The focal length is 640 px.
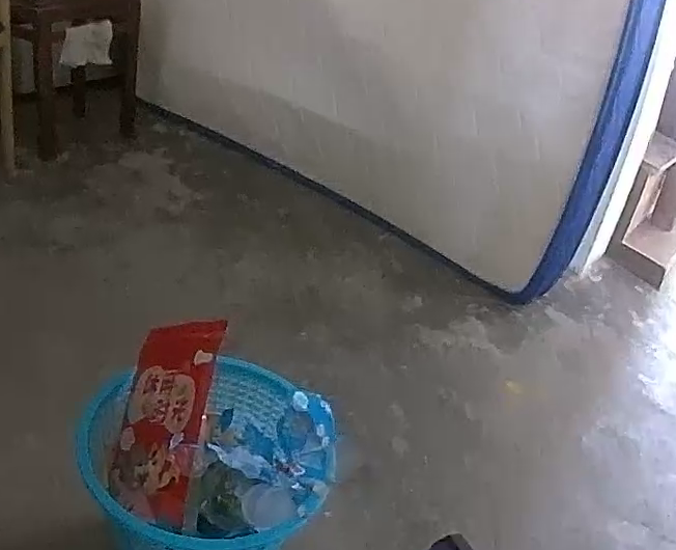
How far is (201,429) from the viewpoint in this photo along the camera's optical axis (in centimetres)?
50.8

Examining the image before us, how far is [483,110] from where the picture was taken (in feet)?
4.288

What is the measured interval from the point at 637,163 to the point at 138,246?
1339 millimetres

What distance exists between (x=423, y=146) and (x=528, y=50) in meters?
0.336

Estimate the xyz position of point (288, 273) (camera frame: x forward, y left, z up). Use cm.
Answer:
(125.8, 9.7, 0.3)

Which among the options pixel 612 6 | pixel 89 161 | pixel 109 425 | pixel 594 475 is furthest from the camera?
pixel 89 161

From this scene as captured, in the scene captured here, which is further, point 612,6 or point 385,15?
point 385,15

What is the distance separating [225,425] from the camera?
2.011ft

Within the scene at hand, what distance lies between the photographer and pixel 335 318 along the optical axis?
45.85 inches

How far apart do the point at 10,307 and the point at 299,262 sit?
1.899ft

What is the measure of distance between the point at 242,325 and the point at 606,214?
100.2cm

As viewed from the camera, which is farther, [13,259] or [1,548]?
[13,259]

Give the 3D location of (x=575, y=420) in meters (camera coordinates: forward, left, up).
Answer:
(1.073, -0.440, -0.238)

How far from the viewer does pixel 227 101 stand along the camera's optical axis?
1.717 meters

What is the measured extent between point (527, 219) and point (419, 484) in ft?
2.227

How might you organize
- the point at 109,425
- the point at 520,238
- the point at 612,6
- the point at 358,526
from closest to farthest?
the point at 109,425
the point at 358,526
the point at 612,6
the point at 520,238

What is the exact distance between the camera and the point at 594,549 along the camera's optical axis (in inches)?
32.62

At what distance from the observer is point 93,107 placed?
1.853 meters

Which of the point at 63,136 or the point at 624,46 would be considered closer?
the point at 624,46

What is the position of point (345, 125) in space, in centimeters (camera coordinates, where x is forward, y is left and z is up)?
(152.1, -3.0, 36.0)

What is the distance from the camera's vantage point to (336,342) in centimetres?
109.7

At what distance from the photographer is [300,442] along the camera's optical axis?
62.0cm

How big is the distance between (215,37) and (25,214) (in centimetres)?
76.7
